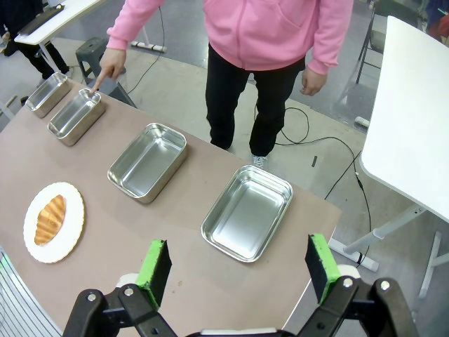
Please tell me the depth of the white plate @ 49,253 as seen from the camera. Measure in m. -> That's 0.506m.
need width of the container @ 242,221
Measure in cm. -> Approximately 13.4cm.
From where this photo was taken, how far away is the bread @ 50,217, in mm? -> Estimated at 521mm.
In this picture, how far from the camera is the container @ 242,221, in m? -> 0.537m.
